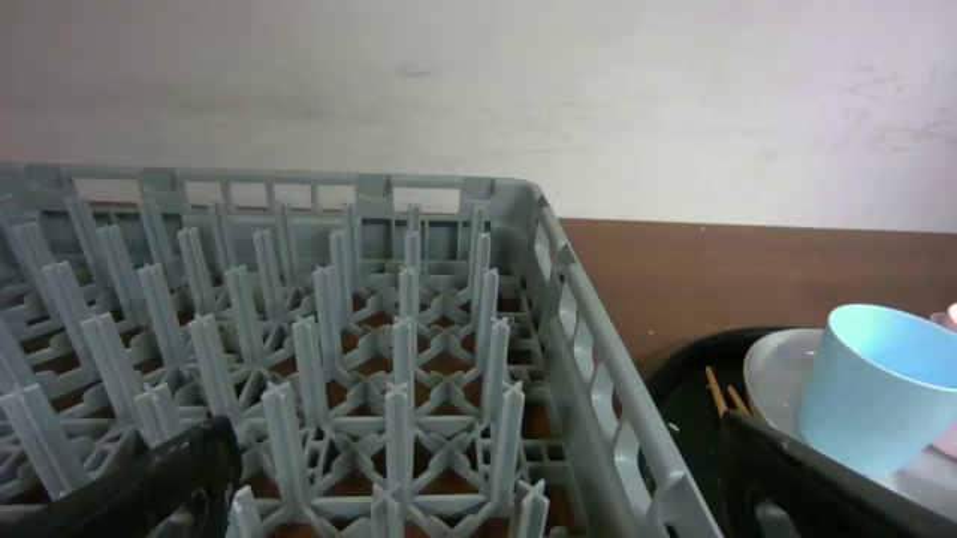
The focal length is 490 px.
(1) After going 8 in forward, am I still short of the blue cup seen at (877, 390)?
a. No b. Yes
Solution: a
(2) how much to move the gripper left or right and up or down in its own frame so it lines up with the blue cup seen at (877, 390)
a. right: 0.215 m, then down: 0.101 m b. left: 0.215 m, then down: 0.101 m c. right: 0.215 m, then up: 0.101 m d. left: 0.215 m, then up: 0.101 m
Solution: a
